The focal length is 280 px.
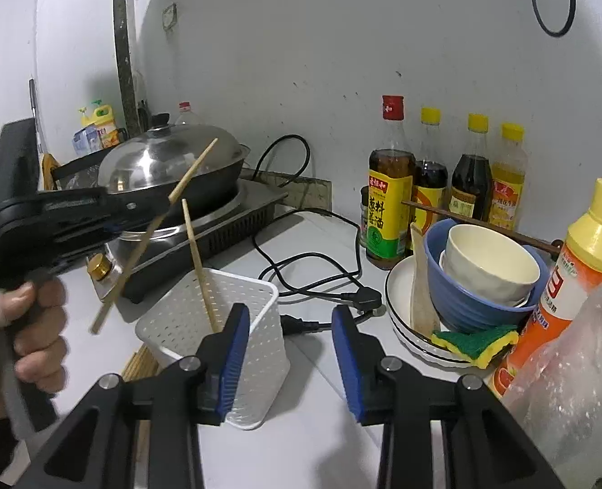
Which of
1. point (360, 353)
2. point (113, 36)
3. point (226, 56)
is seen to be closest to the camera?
point (360, 353)

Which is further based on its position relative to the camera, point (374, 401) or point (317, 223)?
point (317, 223)

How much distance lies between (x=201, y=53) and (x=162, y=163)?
50.6cm

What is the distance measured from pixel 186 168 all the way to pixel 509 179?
0.484m

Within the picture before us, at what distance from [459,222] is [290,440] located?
321 millimetres

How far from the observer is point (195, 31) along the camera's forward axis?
60.3 centimetres

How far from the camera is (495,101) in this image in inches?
11.91

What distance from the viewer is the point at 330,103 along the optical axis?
0.494m

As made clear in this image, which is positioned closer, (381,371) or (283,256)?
(381,371)

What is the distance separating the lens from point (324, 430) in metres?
0.224

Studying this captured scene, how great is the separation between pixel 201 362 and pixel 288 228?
0.506 m

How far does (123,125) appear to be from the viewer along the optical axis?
3.046 feet

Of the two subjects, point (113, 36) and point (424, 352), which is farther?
point (113, 36)

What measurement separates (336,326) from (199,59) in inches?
33.48

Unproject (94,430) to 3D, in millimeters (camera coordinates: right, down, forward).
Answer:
(-52, 49, 44)

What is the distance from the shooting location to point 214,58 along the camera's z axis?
0.614 metres

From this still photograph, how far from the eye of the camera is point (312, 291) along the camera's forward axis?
0.406 metres

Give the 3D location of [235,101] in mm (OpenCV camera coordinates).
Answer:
(-170, -376, 646)

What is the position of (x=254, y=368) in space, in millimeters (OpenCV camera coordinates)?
(-36, 101, 207)

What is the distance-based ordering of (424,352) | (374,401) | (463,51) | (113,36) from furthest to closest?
(113,36) > (463,51) > (424,352) > (374,401)

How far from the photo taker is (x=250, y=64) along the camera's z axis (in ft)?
1.829

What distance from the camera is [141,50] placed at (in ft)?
2.687

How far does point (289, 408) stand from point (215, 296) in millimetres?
139
